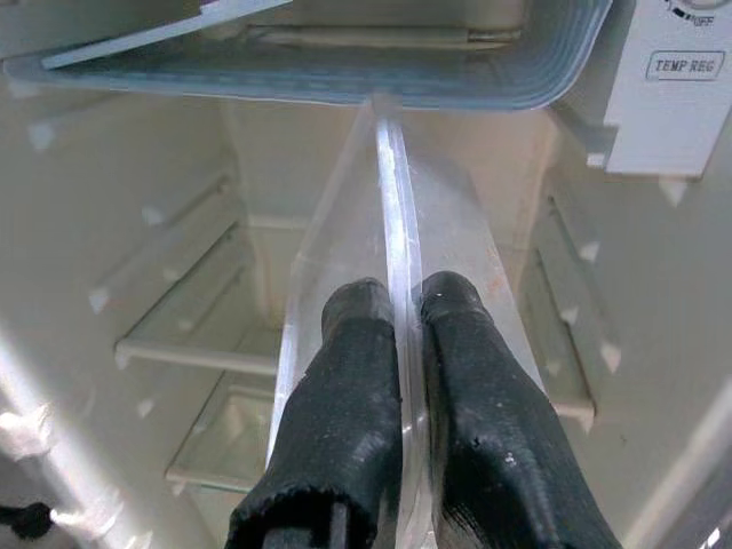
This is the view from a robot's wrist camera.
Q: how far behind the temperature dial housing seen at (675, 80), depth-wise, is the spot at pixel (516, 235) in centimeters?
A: Estimated 32.2 centimetres.
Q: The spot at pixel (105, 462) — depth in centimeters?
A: About 38.2 centimetres from the camera.
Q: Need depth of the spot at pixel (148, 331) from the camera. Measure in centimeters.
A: Roughly 41.1 centimetres from the viewpoint.
